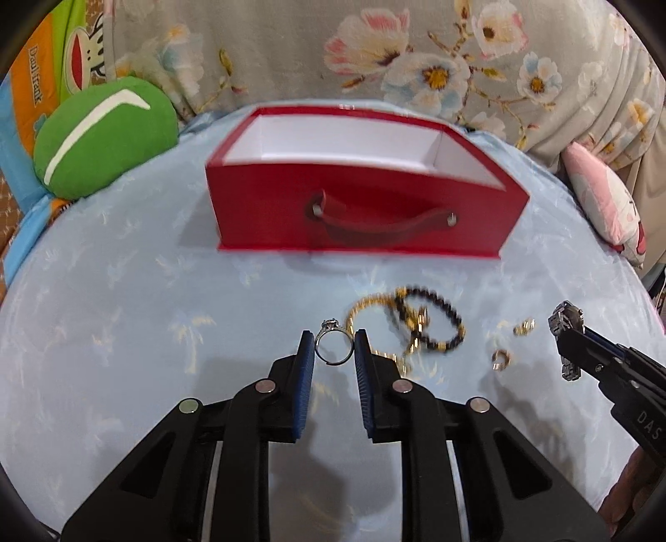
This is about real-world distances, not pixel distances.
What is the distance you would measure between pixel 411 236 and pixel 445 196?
0.050m

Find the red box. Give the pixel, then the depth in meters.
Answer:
[366, 208], 0.216 meters

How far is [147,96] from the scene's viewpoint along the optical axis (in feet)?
1.160

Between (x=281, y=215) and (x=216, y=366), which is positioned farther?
(x=281, y=215)

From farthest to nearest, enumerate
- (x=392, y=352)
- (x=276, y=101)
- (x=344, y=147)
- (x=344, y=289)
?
(x=276, y=101), (x=344, y=147), (x=344, y=289), (x=392, y=352)

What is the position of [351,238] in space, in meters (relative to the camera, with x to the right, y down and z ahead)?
(0.015, -0.025, 0.202)

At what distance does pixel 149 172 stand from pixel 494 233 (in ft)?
1.761

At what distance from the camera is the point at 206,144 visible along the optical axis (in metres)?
0.403

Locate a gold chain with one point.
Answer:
[366, 309]

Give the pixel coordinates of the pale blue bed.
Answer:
(125,333)

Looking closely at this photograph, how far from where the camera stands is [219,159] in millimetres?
204

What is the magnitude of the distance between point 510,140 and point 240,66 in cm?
74.1

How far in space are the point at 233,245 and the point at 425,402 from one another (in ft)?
0.746

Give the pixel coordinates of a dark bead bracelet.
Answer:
(436, 325)

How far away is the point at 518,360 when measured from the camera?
0.583ft

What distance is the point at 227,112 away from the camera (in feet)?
1.626

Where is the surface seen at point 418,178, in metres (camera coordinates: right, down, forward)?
(0.071, -0.077, 0.196)

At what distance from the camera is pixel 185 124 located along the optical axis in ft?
1.611

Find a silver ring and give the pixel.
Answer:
(330, 346)

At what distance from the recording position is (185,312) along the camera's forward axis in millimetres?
186

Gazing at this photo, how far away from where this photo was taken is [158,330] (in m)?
0.170

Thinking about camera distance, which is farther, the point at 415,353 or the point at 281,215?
the point at 281,215
